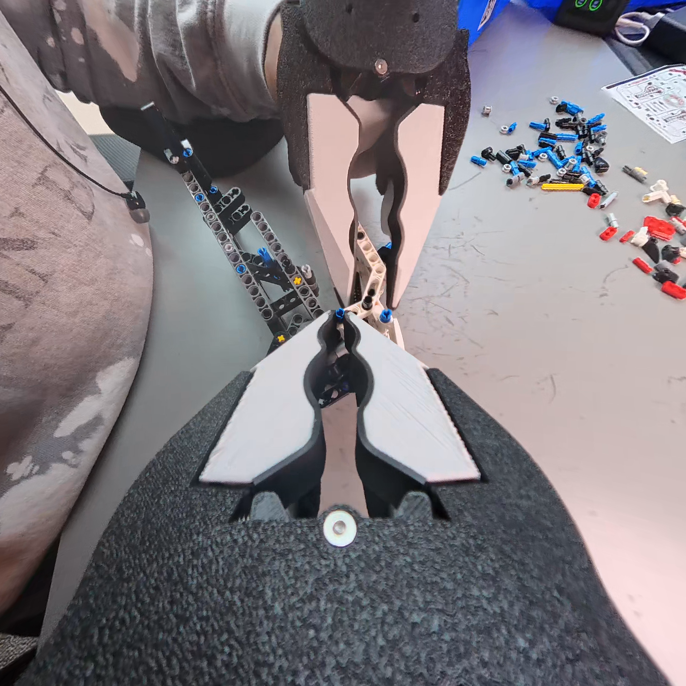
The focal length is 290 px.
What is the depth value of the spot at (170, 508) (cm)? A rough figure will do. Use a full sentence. The z-distance from the camera to the spot at (170, 508) is 6 centimeters.
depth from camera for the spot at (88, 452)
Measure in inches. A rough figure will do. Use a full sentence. Along the camera's viewing axis, the spot at (88, 452) is 7 inches out.
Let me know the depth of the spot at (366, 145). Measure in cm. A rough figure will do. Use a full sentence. The camera is separated from the spot at (366, 145) by 17 centimeters.
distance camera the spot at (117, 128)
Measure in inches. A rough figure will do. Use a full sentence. From the lens, the spot at (117, 128) is about 11 inches away.
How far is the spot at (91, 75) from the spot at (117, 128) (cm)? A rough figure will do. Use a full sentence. The spot at (91, 75) and the spot at (117, 128) sit about 4 centimeters from each other.
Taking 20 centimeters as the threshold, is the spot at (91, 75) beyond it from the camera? yes
